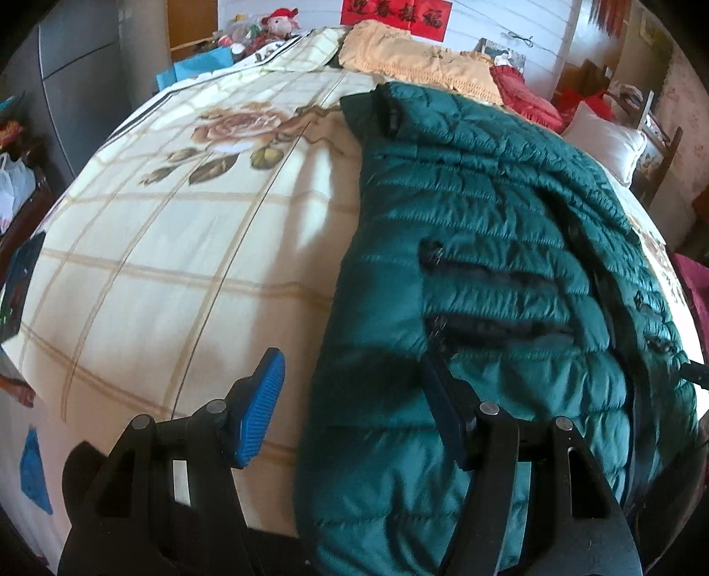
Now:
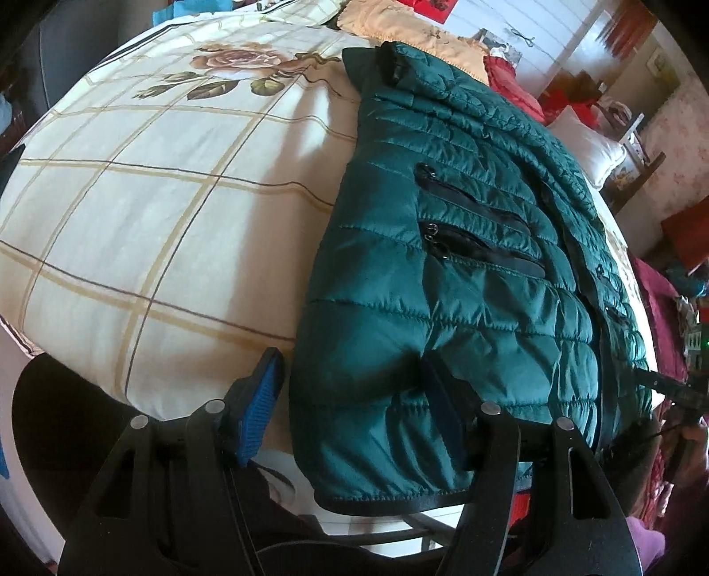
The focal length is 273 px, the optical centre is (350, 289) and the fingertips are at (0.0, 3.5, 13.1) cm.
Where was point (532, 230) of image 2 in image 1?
[559, 285]
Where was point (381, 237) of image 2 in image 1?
[378, 351]
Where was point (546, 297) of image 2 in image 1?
[571, 374]
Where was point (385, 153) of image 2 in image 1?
[383, 238]
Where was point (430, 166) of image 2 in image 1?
[437, 240]
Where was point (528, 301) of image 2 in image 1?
[548, 389]
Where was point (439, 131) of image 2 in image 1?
[449, 183]
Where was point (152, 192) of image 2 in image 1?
[162, 300]
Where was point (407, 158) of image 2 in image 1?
[409, 237]
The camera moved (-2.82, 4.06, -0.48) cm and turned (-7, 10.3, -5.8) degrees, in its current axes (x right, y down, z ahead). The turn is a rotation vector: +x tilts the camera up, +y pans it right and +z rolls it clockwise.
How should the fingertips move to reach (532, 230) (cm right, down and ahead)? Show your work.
In image 1: (559, 285)
Lens distortion: too large to triangulate
Estimated depth: about 18.7 cm
Right of the camera: about 15.2 cm
Down from the camera: about -5.0 cm
Offset = (right, down, depth) - fingertips = (15.2, -5.0, 18.7) - (0.0, 3.5, 13.1) = (15.2, -8.5, 5.6) cm
Between the fingers? no
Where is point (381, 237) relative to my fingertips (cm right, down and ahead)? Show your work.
In image 1: (378, 351)
Lens distortion: small
With the camera's turn undone = (378, 351) rotated by (7, -10.3, 5.8) degrees = (324, 317)
Disparity in y = 317 - 237 = 80 px
Pixels from centre = 317 - 289 = 28 px
Depth = (focal length * move down - pixels from centre * move ahead) / disparity = (273 * 4.06 - 28 * (-0.48)) / 80 = (1108.38 - (-13.44)) / 80 = 1121.82 / 80 = 14.0 cm
Right of the camera = (x - centre x) * depth / focal length = (381 - 350) * 14.0 / 273 = 1.6 cm
Down from the camera = (y - centre y) * depth / focal length = (237 - 289) * 14.0 / 273 = -2.7 cm
Offset = (right, down, depth) - fingertips = (1.6, -2.7, 14.0) - (0.0, 3.5, 13.1) = (1.6, -6.2, 0.9) cm
Between the fingers? no
